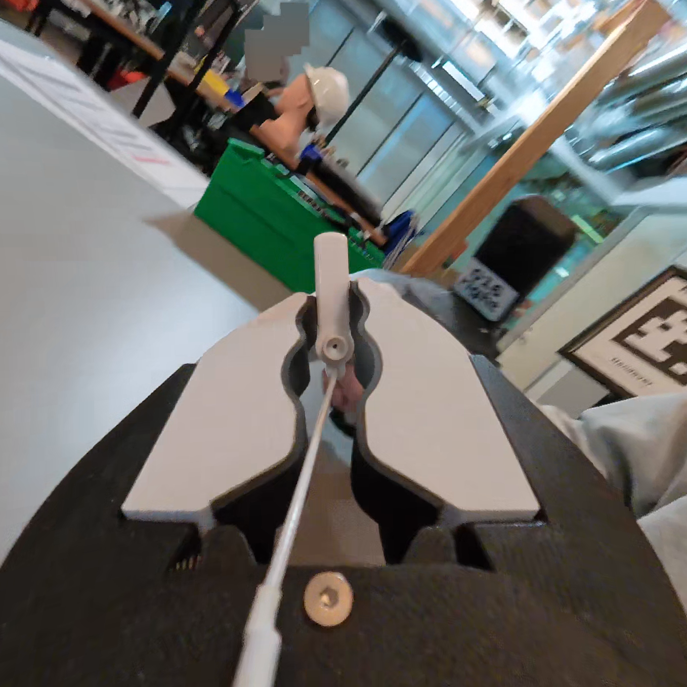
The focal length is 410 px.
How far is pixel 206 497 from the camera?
0.218 ft

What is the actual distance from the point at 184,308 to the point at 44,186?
0.476 ft

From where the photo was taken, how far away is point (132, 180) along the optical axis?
17.76 inches

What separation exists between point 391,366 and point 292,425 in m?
0.027

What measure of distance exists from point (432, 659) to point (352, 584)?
0.038 feet

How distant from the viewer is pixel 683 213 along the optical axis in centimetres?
317.0

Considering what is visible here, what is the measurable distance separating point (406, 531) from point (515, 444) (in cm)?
2.5

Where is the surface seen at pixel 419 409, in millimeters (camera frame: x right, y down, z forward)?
(15, 13, 83)

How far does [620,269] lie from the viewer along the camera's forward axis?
3367 millimetres

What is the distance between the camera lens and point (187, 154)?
371.3 cm

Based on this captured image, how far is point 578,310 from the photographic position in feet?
11.415

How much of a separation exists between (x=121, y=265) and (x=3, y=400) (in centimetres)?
16.2

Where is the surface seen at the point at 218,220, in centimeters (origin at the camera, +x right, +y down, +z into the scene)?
(-16.1, -15.9, 51.1)

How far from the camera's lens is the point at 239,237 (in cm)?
52.0

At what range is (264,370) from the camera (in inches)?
3.60

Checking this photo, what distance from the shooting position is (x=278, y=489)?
71mm

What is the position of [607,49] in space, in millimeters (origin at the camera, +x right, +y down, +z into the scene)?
(1636, -1831, 2466)
